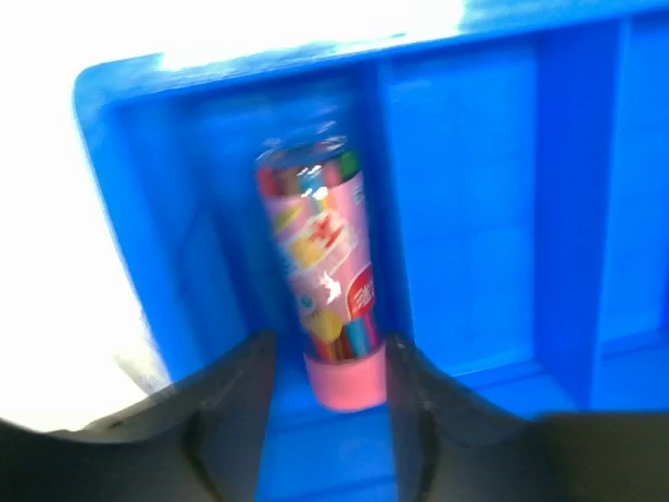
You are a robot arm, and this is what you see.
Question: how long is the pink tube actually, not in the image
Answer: Roughly 12.8 centimetres

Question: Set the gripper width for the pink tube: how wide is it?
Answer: Roughly 3.7 centimetres

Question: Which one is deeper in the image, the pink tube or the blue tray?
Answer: The pink tube

